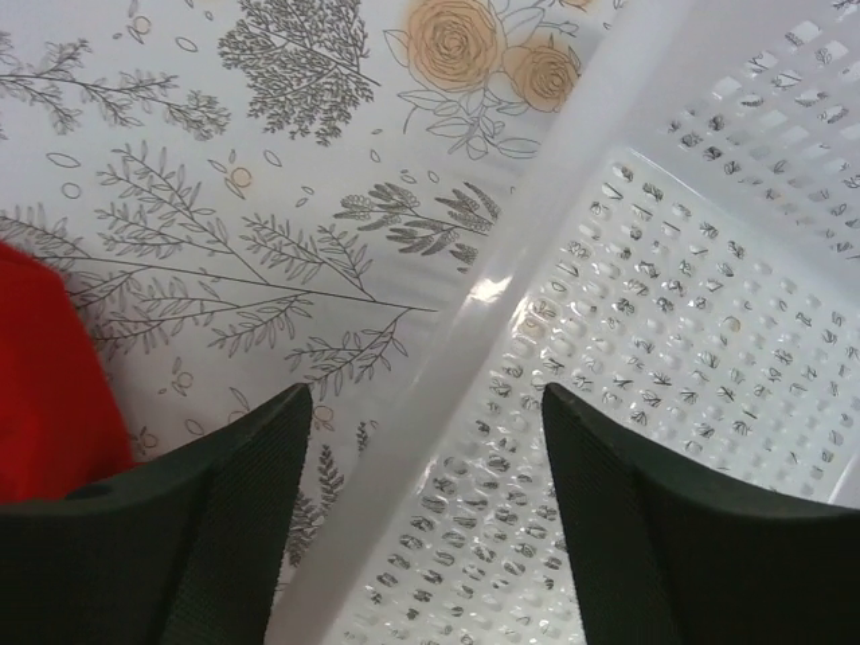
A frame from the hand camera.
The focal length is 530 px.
Would pulling the white lattice basket at (667, 274) to the right bring it closer to the centre of the photo?
[A] no [B] yes
=> A
After spinning the image a full circle, would the red cloth at (63, 440) lie right or left of centre?
[A] right [B] left
=> B
